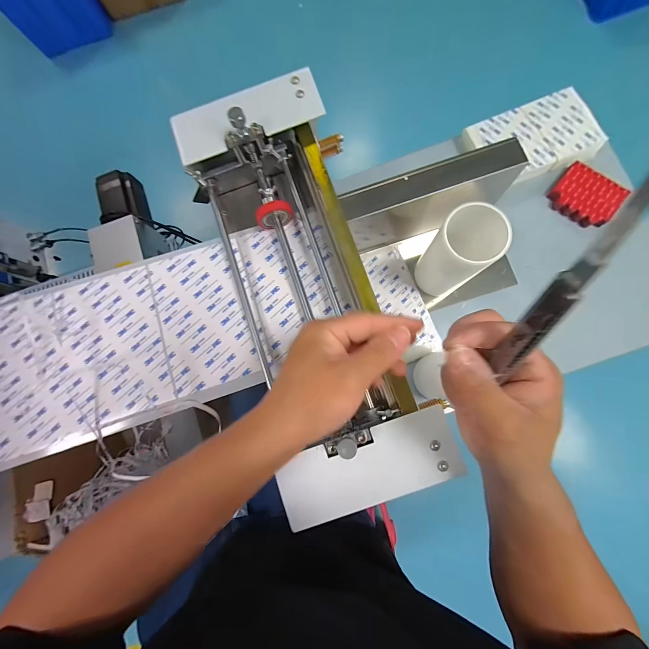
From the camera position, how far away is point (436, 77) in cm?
156.1

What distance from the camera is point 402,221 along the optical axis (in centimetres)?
60.5

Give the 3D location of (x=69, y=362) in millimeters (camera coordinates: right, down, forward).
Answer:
(-325, 49, 383)

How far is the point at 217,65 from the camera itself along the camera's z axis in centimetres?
162.9

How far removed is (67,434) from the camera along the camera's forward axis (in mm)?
363

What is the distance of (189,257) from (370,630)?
48.7 cm

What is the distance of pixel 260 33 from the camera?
1576 mm

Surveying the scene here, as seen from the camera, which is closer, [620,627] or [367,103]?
[620,627]

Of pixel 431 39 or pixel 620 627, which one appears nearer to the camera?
pixel 620 627

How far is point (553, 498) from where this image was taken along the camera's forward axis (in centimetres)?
22.3

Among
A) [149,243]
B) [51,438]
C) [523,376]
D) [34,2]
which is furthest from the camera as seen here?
[34,2]

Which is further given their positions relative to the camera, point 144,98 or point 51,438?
point 144,98

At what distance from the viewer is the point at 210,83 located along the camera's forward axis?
5.450 feet

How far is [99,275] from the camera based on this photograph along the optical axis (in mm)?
407

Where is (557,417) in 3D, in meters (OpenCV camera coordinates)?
(0.153, 0.061, 0.197)

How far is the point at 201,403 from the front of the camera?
38.1 cm

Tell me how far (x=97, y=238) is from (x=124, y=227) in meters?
0.07

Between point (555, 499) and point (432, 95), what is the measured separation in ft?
6.52

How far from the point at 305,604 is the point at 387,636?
89mm

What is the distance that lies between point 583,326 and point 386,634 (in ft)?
2.35

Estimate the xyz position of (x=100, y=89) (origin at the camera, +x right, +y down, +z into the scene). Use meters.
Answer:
(-1.143, -1.200, 1.528)

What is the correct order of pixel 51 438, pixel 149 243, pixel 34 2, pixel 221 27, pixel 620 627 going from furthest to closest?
pixel 221 27 → pixel 34 2 → pixel 149 243 → pixel 51 438 → pixel 620 627

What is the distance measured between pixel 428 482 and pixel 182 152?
18.24 inches
